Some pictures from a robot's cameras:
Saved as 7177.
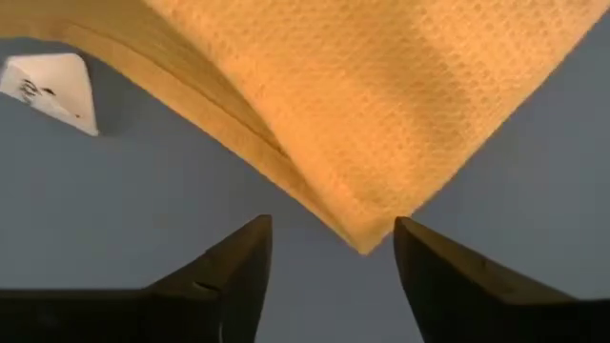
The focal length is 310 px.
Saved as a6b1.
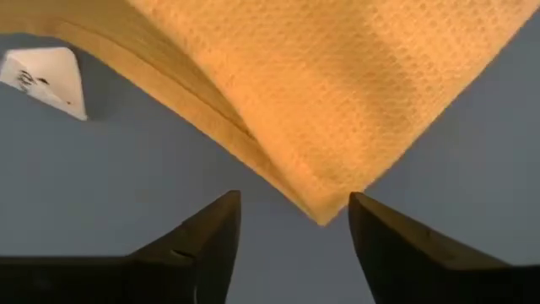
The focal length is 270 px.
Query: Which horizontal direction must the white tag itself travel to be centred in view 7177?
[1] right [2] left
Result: [1] right
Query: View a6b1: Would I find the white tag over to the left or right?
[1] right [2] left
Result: [2] left
